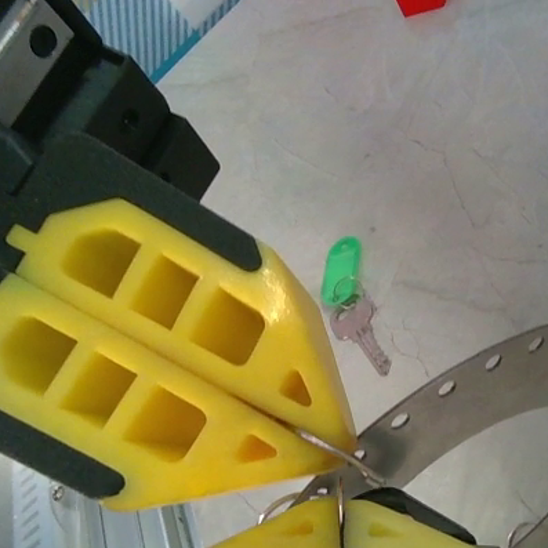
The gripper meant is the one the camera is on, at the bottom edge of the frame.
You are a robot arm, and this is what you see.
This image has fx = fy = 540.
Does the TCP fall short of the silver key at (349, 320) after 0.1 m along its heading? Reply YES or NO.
YES
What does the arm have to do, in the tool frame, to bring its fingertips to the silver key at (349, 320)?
right: 0.007 m, then down: 0.057 m, then forward: 0.203 m
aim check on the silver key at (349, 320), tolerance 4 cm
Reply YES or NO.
NO
